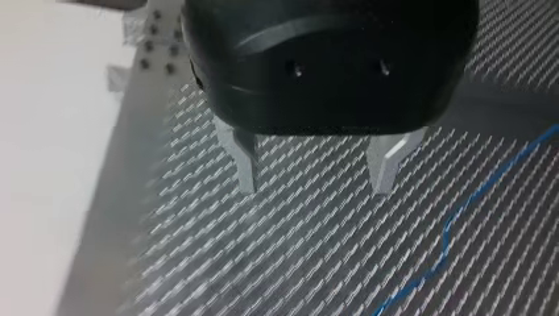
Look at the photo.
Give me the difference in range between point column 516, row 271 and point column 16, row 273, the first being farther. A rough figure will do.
About 12cm further away.
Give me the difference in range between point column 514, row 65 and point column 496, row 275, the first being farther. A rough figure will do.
About 23cm further away.
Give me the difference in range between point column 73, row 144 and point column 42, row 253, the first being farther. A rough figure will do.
About 7cm further away.
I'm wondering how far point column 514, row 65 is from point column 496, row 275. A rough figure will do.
Close to 40cm.
